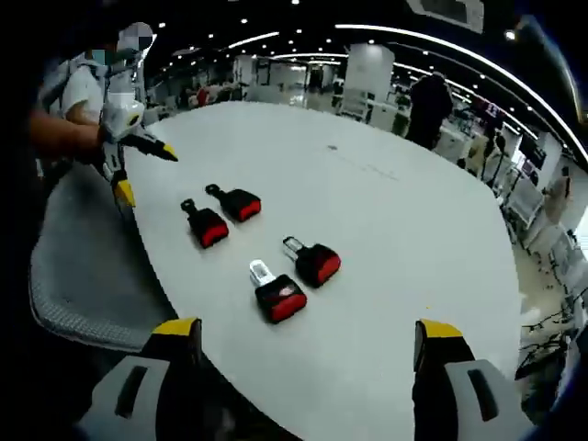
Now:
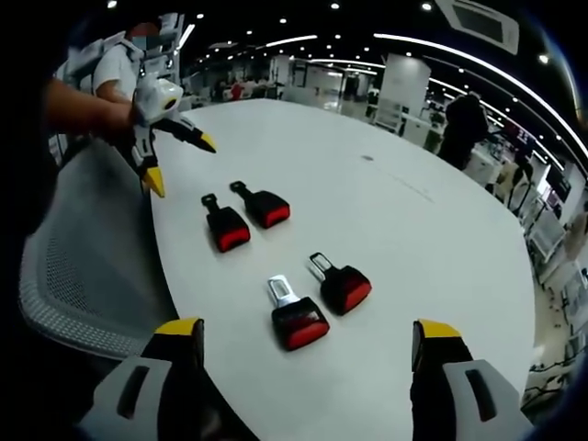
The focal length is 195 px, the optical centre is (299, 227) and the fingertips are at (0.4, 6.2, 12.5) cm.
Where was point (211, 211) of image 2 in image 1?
[191, 214]
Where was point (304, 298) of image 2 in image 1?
[281, 275]
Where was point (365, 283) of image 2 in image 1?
[334, 257]
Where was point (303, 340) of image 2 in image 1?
[285, 313]
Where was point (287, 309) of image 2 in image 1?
[268, 287]
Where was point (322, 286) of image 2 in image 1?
[296, 264]
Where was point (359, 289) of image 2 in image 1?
[330, 264]
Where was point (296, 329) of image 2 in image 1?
[278, 304]
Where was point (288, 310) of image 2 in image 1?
[268, 288]
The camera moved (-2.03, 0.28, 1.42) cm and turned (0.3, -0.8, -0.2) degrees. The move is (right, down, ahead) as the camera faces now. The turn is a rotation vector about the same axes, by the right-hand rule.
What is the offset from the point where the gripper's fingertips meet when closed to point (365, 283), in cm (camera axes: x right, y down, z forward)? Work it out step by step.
In image 1: (334, 257)
Lens distortion: too large to triangulate
Estimated depth ≈ 21.7 cm
Right of the camera ≈ 7.8 cm
Down from the camera ≈ 6.7 cm
From the fingertips = (right, down, depth) − fingertips = (7.8, 6.7, 21.7) − (0.4, 6.2, 12.5) = (7.4, 0.5, 9.2) cm
Is that point where the fingertips would close? no
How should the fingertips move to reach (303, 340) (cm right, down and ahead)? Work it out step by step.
In image 1: (285, 313)
Lens distortion: too large to triangulate
Estimated depth ≈ 17.4 cm
Right of the camera ≈ 0.4 cm
Down from the camera ≈ 11.4 cm
From the fingertips = (right, down, depth) − fingertips = (0.4, 11.4, 17.4) − (0.4, 6.2, 12.5) = (0.0, 5.2, 4.9) cm
Is that point where the fingertips would close? no
